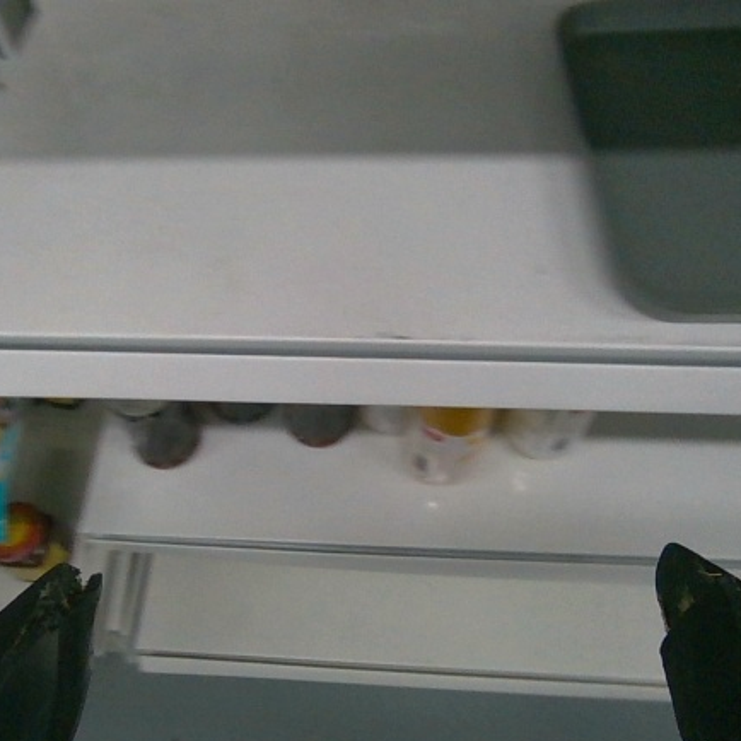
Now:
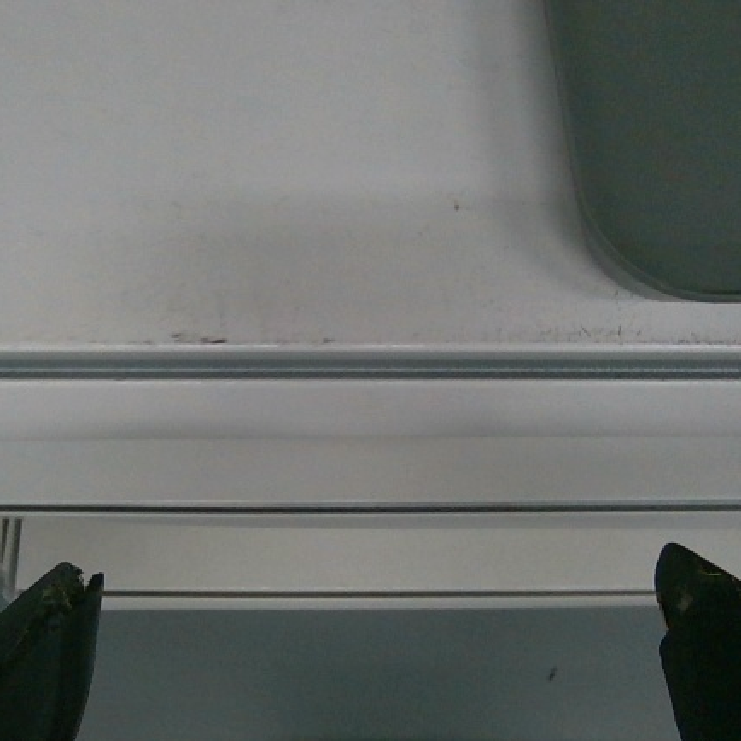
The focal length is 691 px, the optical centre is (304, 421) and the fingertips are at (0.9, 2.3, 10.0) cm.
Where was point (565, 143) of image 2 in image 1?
[604, 237]
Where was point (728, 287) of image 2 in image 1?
[711, 310]
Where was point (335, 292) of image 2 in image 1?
[471, 314]
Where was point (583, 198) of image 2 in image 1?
[615, 258]
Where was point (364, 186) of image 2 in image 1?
[485, 261]
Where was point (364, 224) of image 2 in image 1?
[486, 280]
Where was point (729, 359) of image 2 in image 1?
[713, 354]
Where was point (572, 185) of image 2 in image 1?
[609, 257]
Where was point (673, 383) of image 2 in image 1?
[679, 368]
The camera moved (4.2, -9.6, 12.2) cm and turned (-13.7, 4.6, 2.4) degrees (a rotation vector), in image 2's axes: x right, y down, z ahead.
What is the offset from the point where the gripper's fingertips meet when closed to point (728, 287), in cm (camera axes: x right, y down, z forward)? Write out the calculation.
In image 1: (711, 310)
Lens distortion: small
Without the rotation = (711, 310) rotated by (13.7, -4.6, -2.4) degrees = (657, 122)
Shift in y = 122 - 287 = -165 px
Pixels from centre = 122 - 421 = -299 px
Depth = (focal length * move down - pixels from centre * move ahead) / shift = (691 * (-9.6) - (-299) * 12.2) / (-165) = (-6633.6 - (-3647.8)) / (-165) = -2985.8 / (-165) = 18.1 cm
Right of the camera = (x - centre x) * depth / focal length = (728 - 304) * 18.1 / 691 = 11.1 cm
Down from the camera = (y - centre y) * depth / focal length = (287 - 421) * 18.1 / 691 = -3.5 cm
From the fingertips = (right, down, depth) - fingertips = (11.1, -3.5, 18.1) - (0.9, 2.3, 10.0) = (10.2, -5.8, 8.1) cm
If I closed now, would that point be between the fingertips? no
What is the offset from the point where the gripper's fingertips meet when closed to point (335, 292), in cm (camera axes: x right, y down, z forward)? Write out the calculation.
In image 1: (471, 314)
Lens distortion: small
Without the rotation = (471, 314) rotated by (13.7, -4.6, -2.4) degrees = (414, 132)
Shift in y = 132 - 292 = -160 px
Pixels from centre = 132 - 421 = -289 px
Depth = (focal length * move down - pixels from centre * move ahead) / shift = (691 * (-9.6) - (-289) * 12.2) / (-160) = (-6633.6 - (-3525.8)) / (-160) = -3107.8 / (-160) = 19.4 cm
Right of the camera = (x - centre x) * depth / focal length = (335 - 304) * 19.4 / 691 = 0.9 cm
Down from the camera = (y - centre y) * depth / focal length = (292 - 421) * 19.4 / 691 = -3.6 cm
From the fingertips = (right, down, depth) - fingertips = (0.9, -3.6, 19.4) - (0.9, 2.3, 10.0) = (0.0, -5.9, 9.4) cm
If I closed now, would that point be between the fingertips? no
